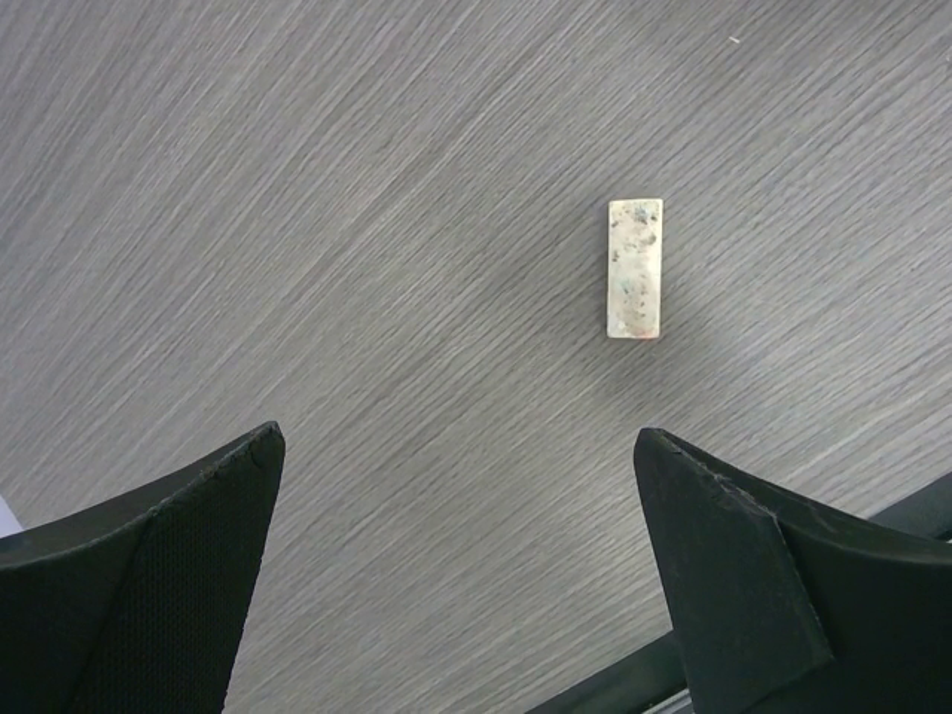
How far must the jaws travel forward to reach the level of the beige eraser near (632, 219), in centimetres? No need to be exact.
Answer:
10 cm
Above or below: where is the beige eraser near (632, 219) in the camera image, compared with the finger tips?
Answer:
above
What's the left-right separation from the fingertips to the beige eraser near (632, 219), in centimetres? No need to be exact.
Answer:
right: 6 cm
